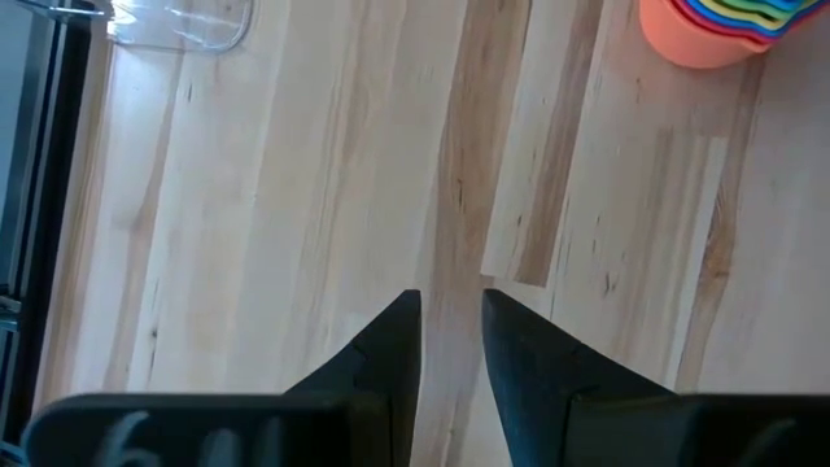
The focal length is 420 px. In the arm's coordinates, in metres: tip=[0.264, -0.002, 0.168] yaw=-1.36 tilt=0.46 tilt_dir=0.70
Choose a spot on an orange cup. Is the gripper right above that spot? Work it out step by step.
Orange cup: pixel (693, 47)
Spot straight below the gripper: (495, 279)
Error right in the image ≈ 0.113 m
Error up in the image ≈ 0.129 m
Image right, in the arm's axes = (cos(yaw), sin(yaw)) = (cos(-1.36), sin(-1.36)) = (0.209, -0.978)
Image up, in the arm's axes = (-sin(yaw), cos(yaw)) = (0.978, 0.209)
Move = error right × image right + error up × image up = 0.113 × (0.209, -0.978) + 0.129 × (0.978, 0.209) = (0.150, -0.084) m
Target = tip + move = (0.264, -0.002) + (0.150, -0.084) = (0.414, -0.086) m
Length of the move = √(0.150² + (-0.084)²) = 0.172 m
Lined up (within 0.02 m)? 0.172 ≥ 0.02, so no
